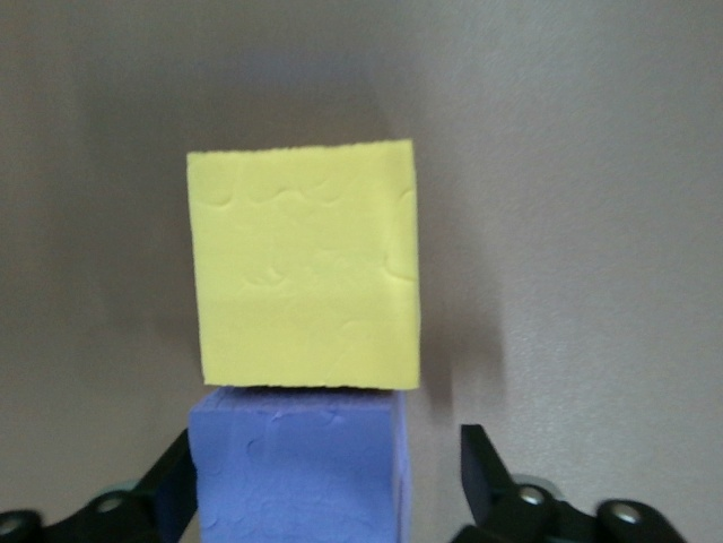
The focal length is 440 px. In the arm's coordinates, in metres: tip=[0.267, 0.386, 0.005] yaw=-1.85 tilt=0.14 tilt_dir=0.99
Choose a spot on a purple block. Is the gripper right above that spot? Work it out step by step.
Purple block: pixel (296, 464)
Spot straight below the gripper: (335, 432)
Gap right in the picture: about -0.001 m
Gap up in the picture: about 0.012 m, ignoring height (the point only appears below the landing spot because of the viewpoint)
Picture right, in the arm's axes = (cos(yaw), sin(yaw)) = (cos(-1.85), sin(-1.85)) = (-0.276, -0.961)
Picture up, in the arm's axes = (-sin(yaw), cos(yaw)) = (0.961, -0.276)
Move = gap right * picture right + gap up * picture up = -0.001 * (-0.276, -0.961) + 0.012 * (0.961, -0.276) = (0.012, -0.002) m
Goal = tip + move = (0.267, 0.386) + (0.012, -0.002) = (0.279, 0.384) m
Length of the move = sqrt(0.012^2 + (-0.002)^2) = 0.012 m
Lined up (within 0.02 m)? 0.012 < 0.02, so yes
